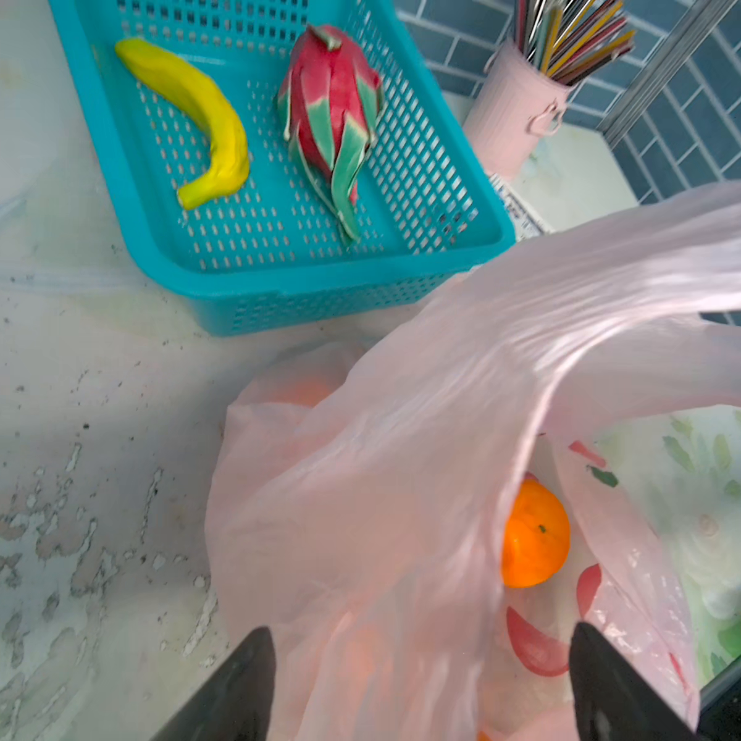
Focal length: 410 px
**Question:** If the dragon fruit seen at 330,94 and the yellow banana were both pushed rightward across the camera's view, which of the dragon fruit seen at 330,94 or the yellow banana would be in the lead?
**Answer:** the dragon fruit

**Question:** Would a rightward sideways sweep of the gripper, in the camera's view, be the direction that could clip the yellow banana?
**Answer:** no

